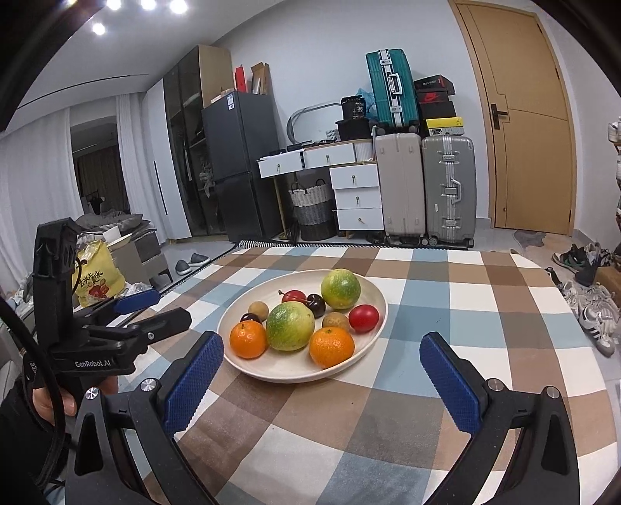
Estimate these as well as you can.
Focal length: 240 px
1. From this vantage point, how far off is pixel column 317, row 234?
208.2 centimeters
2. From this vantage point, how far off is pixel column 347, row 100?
150.5 centimeters
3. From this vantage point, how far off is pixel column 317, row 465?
12.5 centimeters
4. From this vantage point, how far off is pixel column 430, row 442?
12.4 centimeters
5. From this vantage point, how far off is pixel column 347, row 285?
27.0 centimeters
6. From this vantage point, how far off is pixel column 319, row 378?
18.3 centimeters
